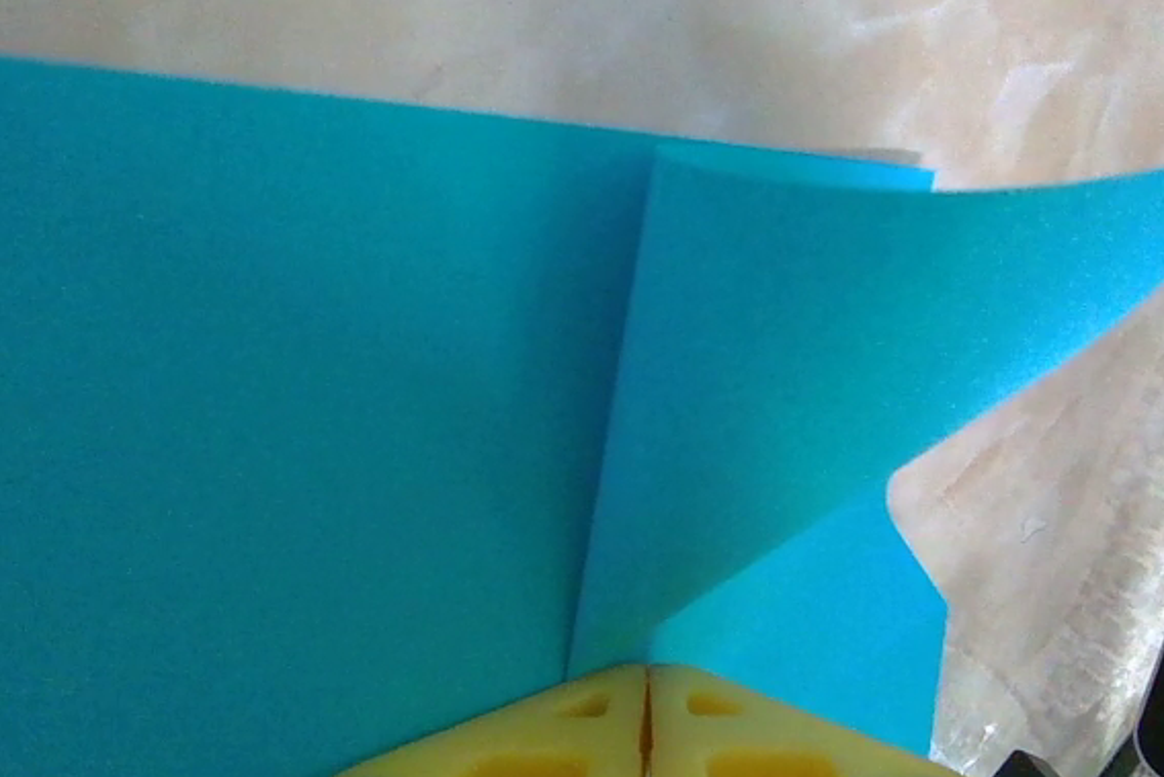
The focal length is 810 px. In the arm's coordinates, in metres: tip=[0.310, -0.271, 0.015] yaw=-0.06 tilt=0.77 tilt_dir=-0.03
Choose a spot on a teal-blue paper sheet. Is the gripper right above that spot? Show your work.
Teal-blue paper sheet: pixel (339, 417)
Going straight down, the gripper lands at: (638, 698)
Gap right in the image ≈ -0.030 m
Gap up in the image ≈ 0.046 m
Image right, in the arm's axes = (cos(yaw), sin(yaw)) = (cos(-0.06), sin(-0.06)) = (0.998, -0.060)
Image up, in the arm's axes = (-sin(yaw), cos(yaw)) = (0.060, 0.998)
Move = gap right * image right + gap up * image up = -0.030 * (0.998, -0.060) + 0.046 * (0.060, 0.998) = (-0.027, 0.048) m
Goal = tip + move = (0.310, -0.271) + (-0.027, 0.048) = (0.283, -0.223) m
Length of the move = sqrt((-0.027)^2 + 0.048^2) = 0.055 m
Lined up (within 0.02 m)? 0.055 >= 0.02, so no
